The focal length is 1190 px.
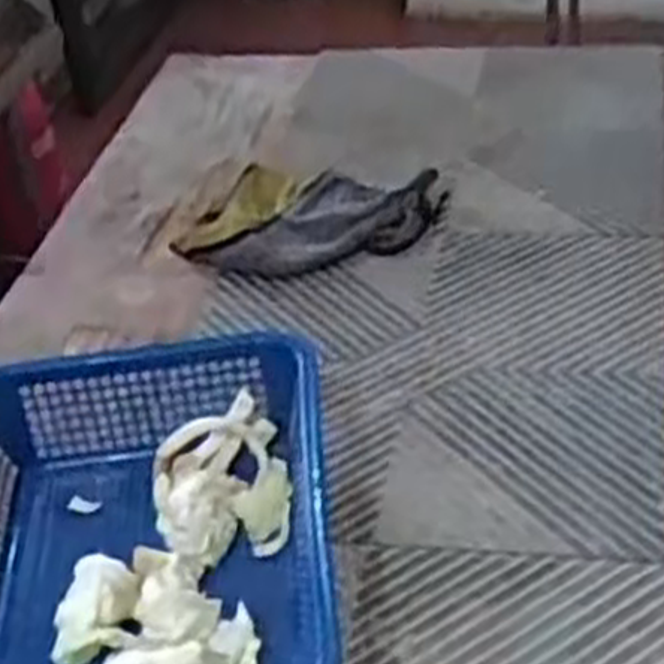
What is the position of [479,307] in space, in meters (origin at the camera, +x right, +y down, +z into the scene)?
(0.125, -0.020, 1.012)

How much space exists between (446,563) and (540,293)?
1.045 ft

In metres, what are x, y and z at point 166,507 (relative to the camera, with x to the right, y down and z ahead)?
(-0.111, 0.119, 0.800)

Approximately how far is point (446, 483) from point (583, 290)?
0.878ft

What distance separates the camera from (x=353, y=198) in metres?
1.110

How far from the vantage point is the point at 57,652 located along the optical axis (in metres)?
0.720

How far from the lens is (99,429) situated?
87.1 centimetres

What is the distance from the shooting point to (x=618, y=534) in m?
0.790

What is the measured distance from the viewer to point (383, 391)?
92.9 centimetres

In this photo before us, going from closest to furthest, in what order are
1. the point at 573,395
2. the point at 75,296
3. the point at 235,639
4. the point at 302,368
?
the point at 235,639, the point at 302,368, the point at 573,395, the point at 75,296

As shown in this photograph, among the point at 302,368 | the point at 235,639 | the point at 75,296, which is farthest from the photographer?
the point at 75,296

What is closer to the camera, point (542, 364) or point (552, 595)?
point (552, 595)

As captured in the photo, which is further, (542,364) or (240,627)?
(542,364)

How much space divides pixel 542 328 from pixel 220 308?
27.6 centimetres

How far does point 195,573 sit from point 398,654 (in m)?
0.144

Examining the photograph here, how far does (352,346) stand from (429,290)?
0.348ft

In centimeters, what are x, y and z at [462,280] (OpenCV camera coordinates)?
(11.4, -4.4, 104.7)

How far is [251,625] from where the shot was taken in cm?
72.0

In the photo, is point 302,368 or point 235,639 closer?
point 235,639

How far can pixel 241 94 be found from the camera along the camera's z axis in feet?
4.471

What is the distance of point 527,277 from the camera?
1.046m

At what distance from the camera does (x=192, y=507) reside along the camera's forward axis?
30.80 inches

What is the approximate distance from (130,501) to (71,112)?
1.813m
